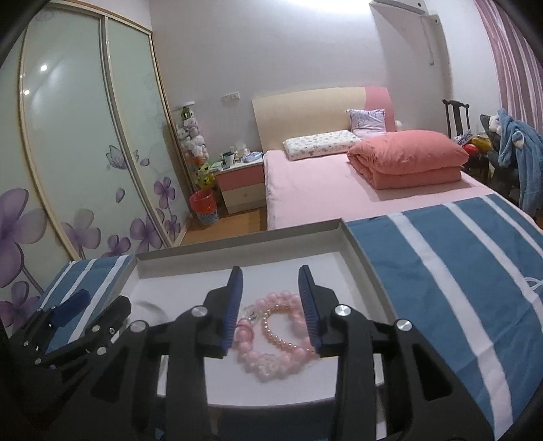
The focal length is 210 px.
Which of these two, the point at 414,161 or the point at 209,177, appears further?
the point at 209,177

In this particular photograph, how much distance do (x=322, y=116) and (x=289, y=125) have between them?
1.109 feet

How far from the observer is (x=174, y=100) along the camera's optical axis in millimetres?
1740

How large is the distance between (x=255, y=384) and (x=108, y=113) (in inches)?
64.00

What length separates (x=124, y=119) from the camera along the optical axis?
43.88 inches

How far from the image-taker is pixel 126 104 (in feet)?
3.661

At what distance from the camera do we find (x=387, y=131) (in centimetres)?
181.2

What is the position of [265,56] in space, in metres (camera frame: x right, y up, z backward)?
(-0.052, 1.606, -1.572)

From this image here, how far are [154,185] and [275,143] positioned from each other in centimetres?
119.3

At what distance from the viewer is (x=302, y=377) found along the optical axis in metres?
0.134

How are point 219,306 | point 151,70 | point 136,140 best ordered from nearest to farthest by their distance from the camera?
1. point 219,306
2. point 136,140
3. point 151,70

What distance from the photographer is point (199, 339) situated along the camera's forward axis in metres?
0.064

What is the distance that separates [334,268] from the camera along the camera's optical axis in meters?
0.233

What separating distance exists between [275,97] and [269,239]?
75.42 inches

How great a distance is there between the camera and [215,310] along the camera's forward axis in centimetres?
8.0

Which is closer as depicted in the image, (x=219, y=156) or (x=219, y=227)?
(x=219, y=227)

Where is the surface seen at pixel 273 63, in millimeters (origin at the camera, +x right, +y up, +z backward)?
(28, 1536, -1614)

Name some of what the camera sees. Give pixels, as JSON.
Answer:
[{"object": "small pearl bracelet", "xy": [282, 334]}, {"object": "pink bead bracelet", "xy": [272, 365]}]
